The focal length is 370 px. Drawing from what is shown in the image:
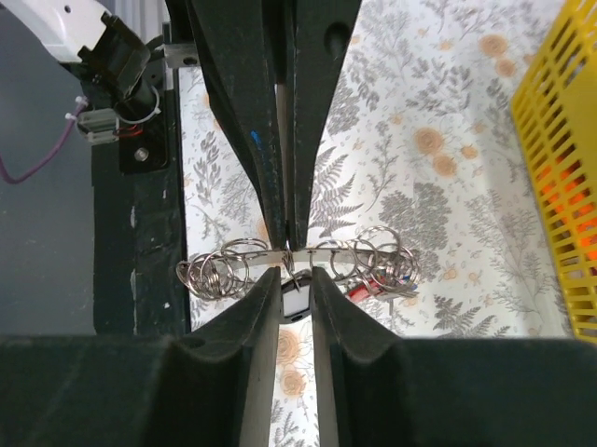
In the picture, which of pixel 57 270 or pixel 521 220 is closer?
pixel 521 220

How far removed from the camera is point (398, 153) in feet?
1.60

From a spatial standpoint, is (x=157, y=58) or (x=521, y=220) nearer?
(x=521, y=220)

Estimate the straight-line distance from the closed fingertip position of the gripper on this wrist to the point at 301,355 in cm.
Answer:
31.1

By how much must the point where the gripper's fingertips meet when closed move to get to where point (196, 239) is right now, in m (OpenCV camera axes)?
(-0.132, -0.003, 0.329)

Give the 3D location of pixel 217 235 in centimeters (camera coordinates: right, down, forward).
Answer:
(-10.6, 1.0, 47.8)

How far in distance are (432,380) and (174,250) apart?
0.47 metres

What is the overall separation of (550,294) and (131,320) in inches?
20.00

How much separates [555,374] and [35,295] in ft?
1.92

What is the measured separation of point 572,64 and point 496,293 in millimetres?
251

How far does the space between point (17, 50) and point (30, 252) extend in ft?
1.13

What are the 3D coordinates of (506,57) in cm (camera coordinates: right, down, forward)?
(29.6, -24.2, 51.5)

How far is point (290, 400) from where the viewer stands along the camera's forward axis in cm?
41.9

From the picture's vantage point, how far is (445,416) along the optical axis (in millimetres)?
35

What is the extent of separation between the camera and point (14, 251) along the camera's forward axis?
1.628ft

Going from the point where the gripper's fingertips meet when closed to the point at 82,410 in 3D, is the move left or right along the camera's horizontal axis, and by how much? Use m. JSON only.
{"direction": "left", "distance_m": 0.017}

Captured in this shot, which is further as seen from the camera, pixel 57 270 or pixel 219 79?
pixel 57 270

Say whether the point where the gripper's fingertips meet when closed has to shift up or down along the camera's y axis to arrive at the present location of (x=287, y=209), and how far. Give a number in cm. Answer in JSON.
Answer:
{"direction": "up", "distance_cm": 2.6}

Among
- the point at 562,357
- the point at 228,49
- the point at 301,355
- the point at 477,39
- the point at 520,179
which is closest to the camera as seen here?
the point at 562,357

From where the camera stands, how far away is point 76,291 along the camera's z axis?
0.47 meters

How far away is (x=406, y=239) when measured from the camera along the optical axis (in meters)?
0.46

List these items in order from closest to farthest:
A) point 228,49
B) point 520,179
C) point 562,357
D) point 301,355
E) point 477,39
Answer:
point 562,357 → point 228,49 → point 301,355 → point 520,179 → point 477,39

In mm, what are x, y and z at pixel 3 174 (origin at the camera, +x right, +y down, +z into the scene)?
(-429, -77, 525)

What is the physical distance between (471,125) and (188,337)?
51.2cm

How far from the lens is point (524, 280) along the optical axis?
43.4cm

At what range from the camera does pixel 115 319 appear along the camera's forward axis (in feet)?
1.50

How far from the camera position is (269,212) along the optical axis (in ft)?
0.46
